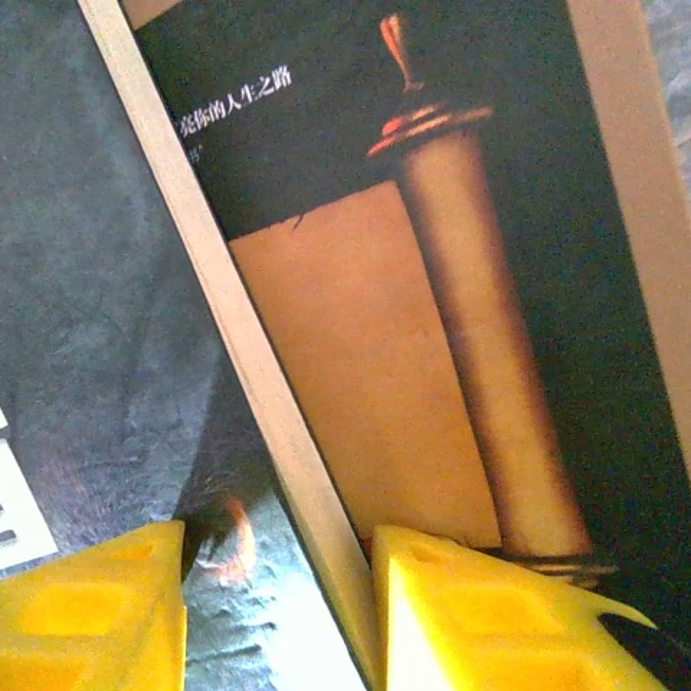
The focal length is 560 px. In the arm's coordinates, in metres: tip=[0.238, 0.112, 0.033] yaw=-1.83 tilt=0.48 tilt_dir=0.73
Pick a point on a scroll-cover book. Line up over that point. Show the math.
Scroll-cover book: pixel (423, 288)
Going straight down, the gripper lands at: (287, 552)
Error right in the picture ≈ 0.019 m
Error up in the picture ≈ 0.044 m
Picture right, in the arm's axes = (cos(yaw), sin(yaw)) = (cos(-1.83), sin(-1.83)) = (-0.256, -0.967)
Picture up, in the arm's axes = (-sin(yaw), cos(yaw)) = (0.967, -0.256)
Move = error right * picture right + error up * picture up = 0.019 * (-0.256, -0.967) + 0.044 * (0.967, -0.256) = (0.038, -0.030) m
Goal = tip + move = (0.238, 0.112) + (0.038, -0.030) = (0.276, 0.082) m
Length of the move = sqrt(0.038^2 + (-0.030)^2) = 0.048 m
Lined up before moving (within 0.02 m)? 0.048 >= 0.02, so no
